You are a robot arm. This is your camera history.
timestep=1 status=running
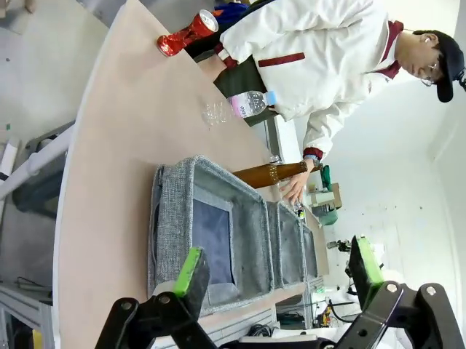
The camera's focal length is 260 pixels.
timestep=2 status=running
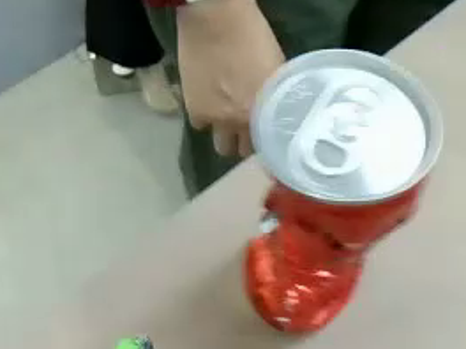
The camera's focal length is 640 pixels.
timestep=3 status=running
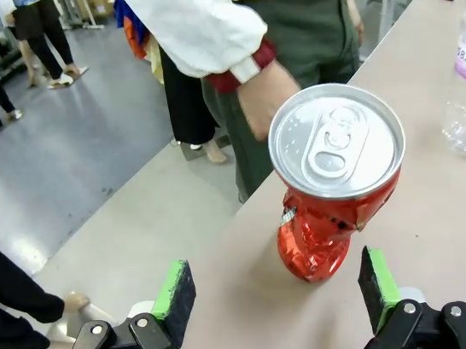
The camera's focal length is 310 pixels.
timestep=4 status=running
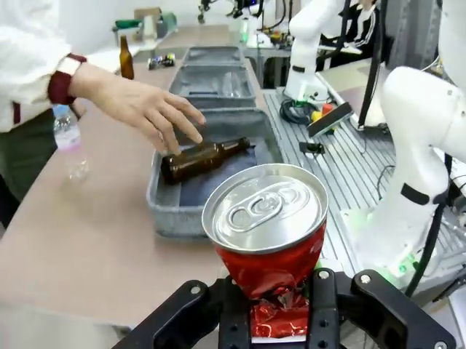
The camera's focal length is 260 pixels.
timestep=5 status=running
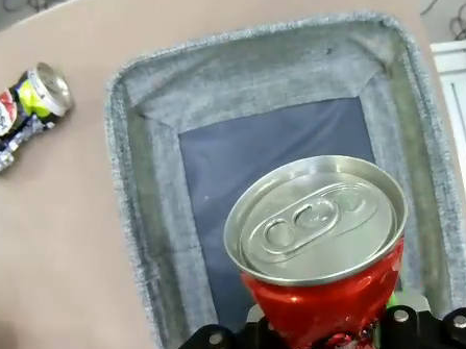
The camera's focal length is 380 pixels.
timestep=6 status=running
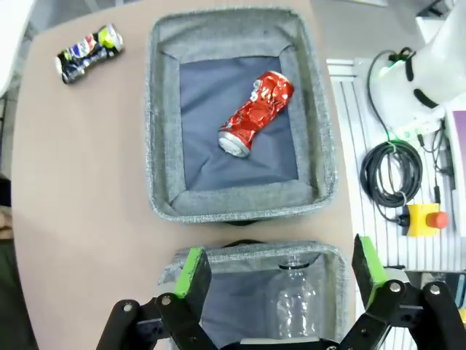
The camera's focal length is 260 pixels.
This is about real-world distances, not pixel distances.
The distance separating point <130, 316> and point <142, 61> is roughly 0.42 m.
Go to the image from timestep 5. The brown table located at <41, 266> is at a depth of 0.34 m.
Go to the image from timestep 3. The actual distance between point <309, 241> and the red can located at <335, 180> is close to 0.07 m.
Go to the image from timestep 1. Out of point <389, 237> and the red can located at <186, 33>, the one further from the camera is point <389, 237>.
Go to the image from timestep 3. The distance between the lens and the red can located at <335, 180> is 0.10 m.
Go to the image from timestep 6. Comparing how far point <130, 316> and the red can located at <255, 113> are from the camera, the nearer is point <130, 316>.
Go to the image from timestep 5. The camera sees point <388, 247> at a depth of 0.09 m.
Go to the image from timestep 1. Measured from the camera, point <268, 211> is 0.63 m away.
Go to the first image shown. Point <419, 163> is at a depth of 3.18 m.
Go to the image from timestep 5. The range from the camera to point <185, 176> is 0.32 m.
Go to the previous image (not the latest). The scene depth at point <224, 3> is 0.33 m.
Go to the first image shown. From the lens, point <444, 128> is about 2.76 m away.
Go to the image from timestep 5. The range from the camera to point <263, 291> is 0.09 m.
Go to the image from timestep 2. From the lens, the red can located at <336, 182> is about 0.17 m away.
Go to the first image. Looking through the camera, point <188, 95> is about 0.57 m away.
